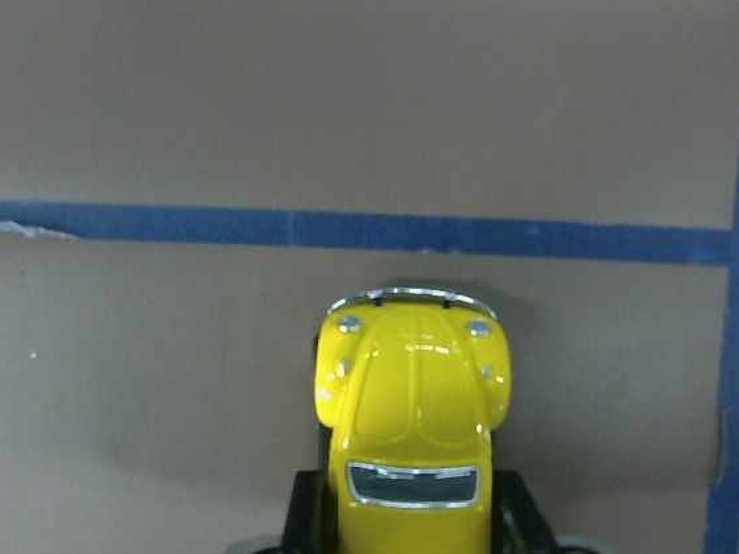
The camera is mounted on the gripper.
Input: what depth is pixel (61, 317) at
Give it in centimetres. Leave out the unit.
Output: 16.8
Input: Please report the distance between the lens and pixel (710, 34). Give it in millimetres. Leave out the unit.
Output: 164
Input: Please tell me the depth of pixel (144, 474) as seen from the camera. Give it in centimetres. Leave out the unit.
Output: 17.1
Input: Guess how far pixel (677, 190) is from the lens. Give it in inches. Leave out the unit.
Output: 6.6
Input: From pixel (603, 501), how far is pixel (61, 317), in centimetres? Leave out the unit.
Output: 16.1
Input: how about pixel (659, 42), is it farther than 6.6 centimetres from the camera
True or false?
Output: True
